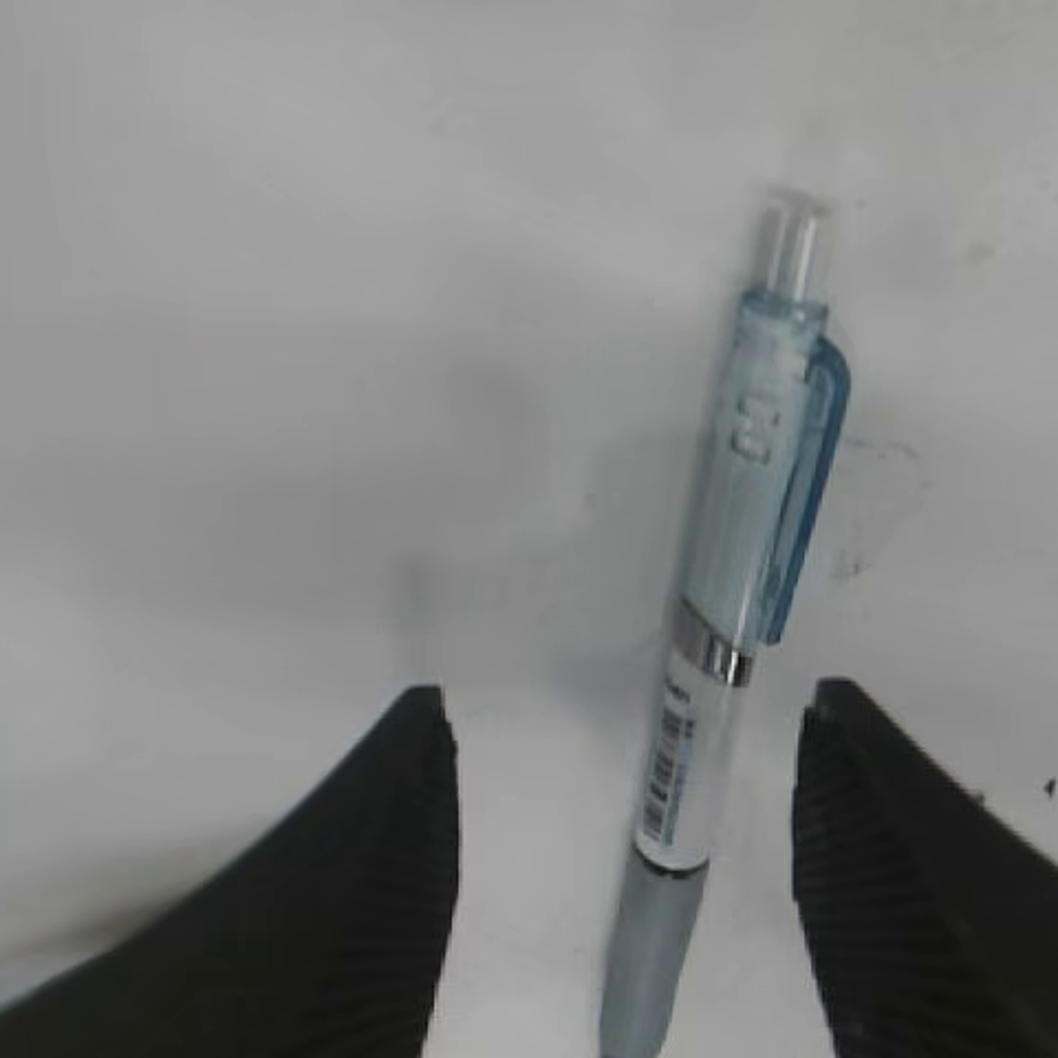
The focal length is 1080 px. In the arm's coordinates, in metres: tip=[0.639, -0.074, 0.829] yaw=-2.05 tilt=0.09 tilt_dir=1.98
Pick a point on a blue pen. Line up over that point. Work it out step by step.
Blue pen: at (717, 664)
Where the gripper would land: (629, 553)
Gap right in the picture ≈ 0.012 m
Gap up in the picture ≈ -0.011 m
Picture right, in the arm's axes = (cos(yaw), sin(yaw)) = (cos(-2.05), sin(-2.05)) = (-0.461, -0.887)
Picture up, in the arm's axes = (-sin(yaw), cos(yaw)) = (0.887, -0.461)
Move = gap right × picture right + gap up × picture up = 0.012 × (-0.461, -0.887) + (-0.011) × (0.887, -0.461) = (-0.015, -0.006) m
Goal = tip + move = (0.639, -0.074) + (-0.015, -0.006) = (0.624, -0.080) m
Length of the move = √((-0.015)² + (-0.006)²) = 0.016 m
Lined up before moving (within 0.02 m)? 0.016 < 0.02, so yes
